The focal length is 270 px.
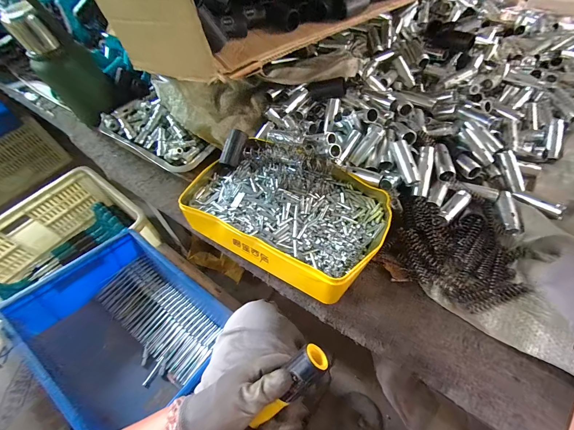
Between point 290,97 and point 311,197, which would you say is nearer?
point 311,197

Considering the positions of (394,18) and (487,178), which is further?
(394,18)

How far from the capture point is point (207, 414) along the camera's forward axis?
0.290 m

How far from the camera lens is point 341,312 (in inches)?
14.65

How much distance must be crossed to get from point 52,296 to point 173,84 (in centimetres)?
51.4

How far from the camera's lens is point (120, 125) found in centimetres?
52.6

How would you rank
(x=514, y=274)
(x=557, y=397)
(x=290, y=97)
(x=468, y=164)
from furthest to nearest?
1. (x=290, y=97)
2. (x=468, y=164)
3. (x=514, y=274)
4. (x=557, y=397)

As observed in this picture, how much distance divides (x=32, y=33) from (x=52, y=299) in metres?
0.514

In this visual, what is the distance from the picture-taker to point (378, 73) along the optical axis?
0.607 m

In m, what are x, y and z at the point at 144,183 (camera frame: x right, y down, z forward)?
(-0.258, -0.056, 0.495)

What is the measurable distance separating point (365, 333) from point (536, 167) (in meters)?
0.400

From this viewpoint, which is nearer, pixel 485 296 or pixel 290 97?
pixel 485 296

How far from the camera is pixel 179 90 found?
0.465 meters

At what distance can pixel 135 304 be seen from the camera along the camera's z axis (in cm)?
67.6

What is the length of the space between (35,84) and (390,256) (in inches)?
34.92

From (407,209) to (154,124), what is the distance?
1.566ft

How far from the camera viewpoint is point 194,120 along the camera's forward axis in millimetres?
475

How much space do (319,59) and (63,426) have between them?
96.1 centimetres

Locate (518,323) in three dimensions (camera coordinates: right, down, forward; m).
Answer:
(0.278, 0.130, 0.330)

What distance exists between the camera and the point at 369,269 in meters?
0.386

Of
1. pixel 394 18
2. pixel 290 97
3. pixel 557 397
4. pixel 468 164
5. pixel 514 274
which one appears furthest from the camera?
pixel 394 18

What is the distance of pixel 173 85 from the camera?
18.17 inches

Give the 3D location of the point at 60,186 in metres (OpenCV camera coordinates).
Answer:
(-0.667, -0.085, 0.807)
